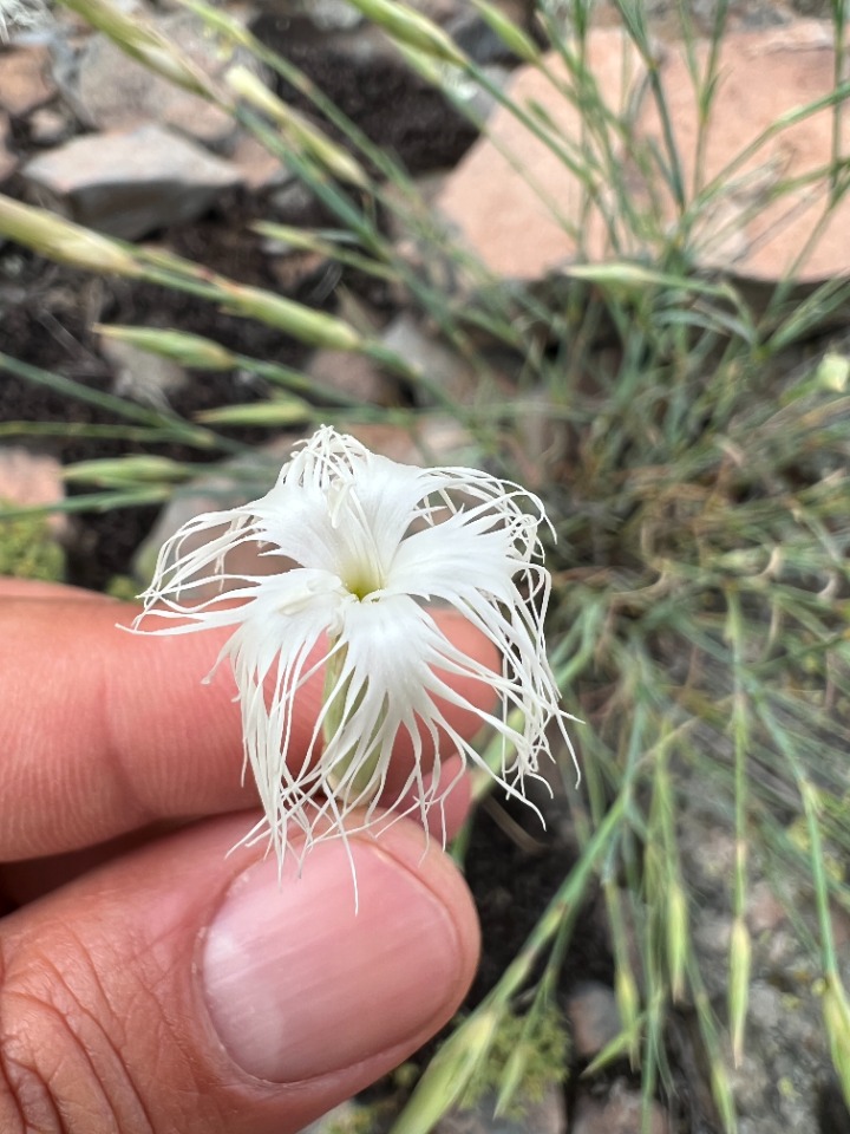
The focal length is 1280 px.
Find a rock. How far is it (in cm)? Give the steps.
Location: (512, 194)
Endpoints: (486, 265), (609, 28)
Size in the image = √((609 - 486)² + (265 - 28)²) = 267 px
Real size ≈ 7.4 cm
Distance from the camera = focal length · real size / size in the image = 1280 · 7.4 / 267 = 35.5 cm
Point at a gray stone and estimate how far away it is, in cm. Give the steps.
Location: (130, 180)
Endpoints: (24, 180), (239, 180)
Size in the image = 239 - 24 = 215 px
Real size ≈ 6.1 cm
Distance from the camera = focal length · real size / size in the image = 1280 · 6.1 / 215 = 36.3 cm
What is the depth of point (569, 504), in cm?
31.5
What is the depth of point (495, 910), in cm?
29.8
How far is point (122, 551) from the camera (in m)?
0.345
